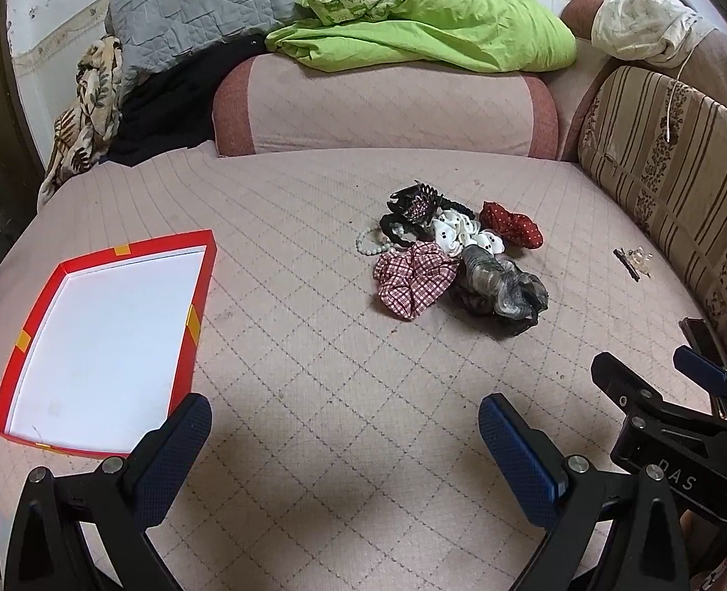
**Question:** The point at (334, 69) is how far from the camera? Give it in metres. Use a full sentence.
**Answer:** The point at (334, 69) appears at a camera distance of 0.508 metres.

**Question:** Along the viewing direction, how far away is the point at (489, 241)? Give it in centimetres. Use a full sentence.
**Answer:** The depth of the point at (489, 241) is 33.4 centimetres.

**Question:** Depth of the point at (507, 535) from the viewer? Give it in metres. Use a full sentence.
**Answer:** The range from the camera to the point at (507, 535) is 0.157 metres.

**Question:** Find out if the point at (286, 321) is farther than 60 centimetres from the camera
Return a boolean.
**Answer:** False

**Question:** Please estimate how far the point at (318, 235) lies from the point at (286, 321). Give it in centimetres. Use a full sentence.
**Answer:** The real-world distance between the point at (318, 235) and the point at (286, 321) is approximately 13.2 centimetres.

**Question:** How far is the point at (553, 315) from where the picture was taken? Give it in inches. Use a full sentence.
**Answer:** The camera is separated from the point at (553, 315) by 11.7 inches.

